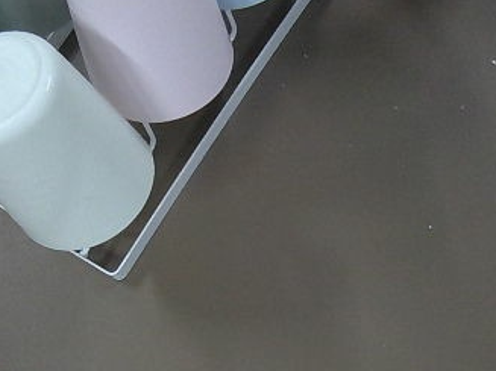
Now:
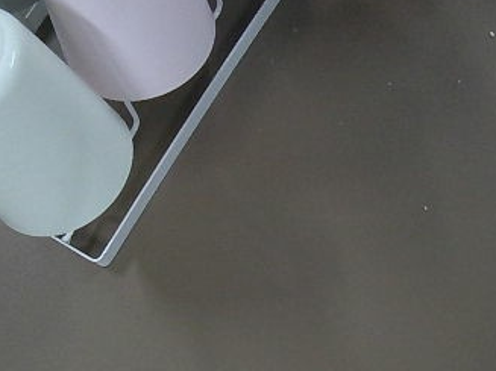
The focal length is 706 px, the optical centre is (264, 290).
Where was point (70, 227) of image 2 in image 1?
[91, 242]
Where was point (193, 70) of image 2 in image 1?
[212, 94]
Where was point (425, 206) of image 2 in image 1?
[430, 225]
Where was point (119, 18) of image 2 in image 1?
[145, 46]
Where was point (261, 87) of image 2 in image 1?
[273, 109]
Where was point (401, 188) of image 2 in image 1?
[406, 208]
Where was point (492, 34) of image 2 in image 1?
[494, 62]
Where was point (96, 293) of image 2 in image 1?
[112, 305]
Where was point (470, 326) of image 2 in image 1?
[473, 340]
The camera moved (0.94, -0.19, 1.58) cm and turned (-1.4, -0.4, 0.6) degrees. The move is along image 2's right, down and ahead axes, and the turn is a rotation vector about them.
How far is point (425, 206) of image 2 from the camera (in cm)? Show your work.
Same point in image 1: (430, 225)
Lens distortion: small
Corrected for the turn = (430, 225) rotated by (1.4, 0.4, -0.6) degrees = (435, 206)
Shift in x = 435 - 425 = 10 px
Pixels from centre = 435 - 264 = 171 px
Depth = (focal length * move right - pixels from centre * move ahead) / shift = (706 * 0.94 - 171 * 1.58) / 10 = (663.64 - 270.18) / 10 = 393.46 / 10 = 39.3 cm
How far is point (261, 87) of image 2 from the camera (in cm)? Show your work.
Same point in image 1: (273, 109)
Lens distortion: small
Corrected for the turn = (273, 109) rotated by (1.4, 0.4, -0.6) degrees = (276, 90)
Shift in x = 276 - 261 = 15 px
Pixels from centre = 276 - 264 = 12 px
Depth = (focal length * move right - pixels from centre * move ahead) / shift = (706 * 0.94 - 12 * 1.58) / 15 = (663.64 - 18.96) / 15 = 644.68 / 15 = 43.0 cm
